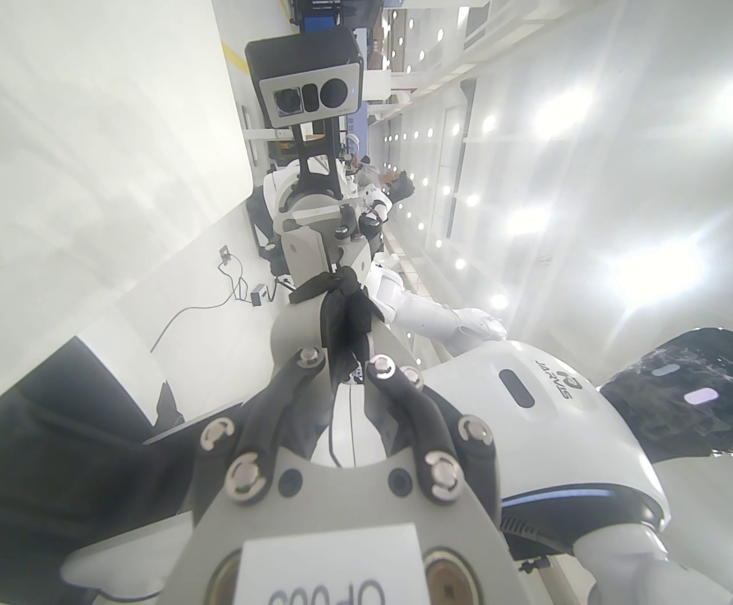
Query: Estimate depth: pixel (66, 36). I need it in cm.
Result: 21.5 centimetres.
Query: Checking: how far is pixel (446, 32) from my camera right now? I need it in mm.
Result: 5077 millimetres.
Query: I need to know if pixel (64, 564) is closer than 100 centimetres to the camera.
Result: Yes.
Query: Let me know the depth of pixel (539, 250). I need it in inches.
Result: 172.6 inches.
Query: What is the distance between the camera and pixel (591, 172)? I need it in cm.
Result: 358.4 centimetres.
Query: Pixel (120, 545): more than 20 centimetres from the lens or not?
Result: Yes.
